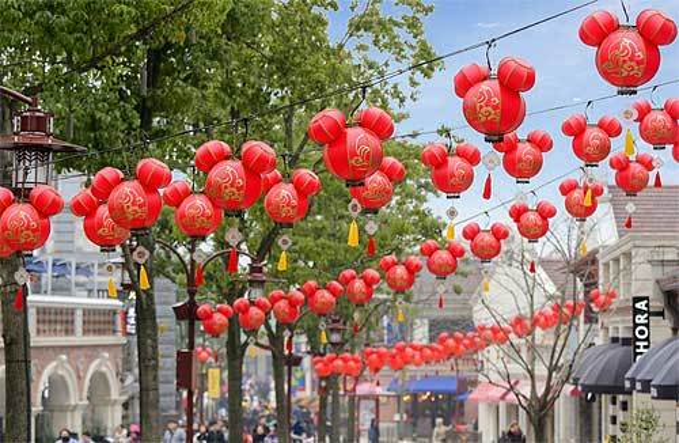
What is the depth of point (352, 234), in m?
18.539
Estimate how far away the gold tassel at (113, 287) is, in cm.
2309.4
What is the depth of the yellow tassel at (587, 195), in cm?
2095.3
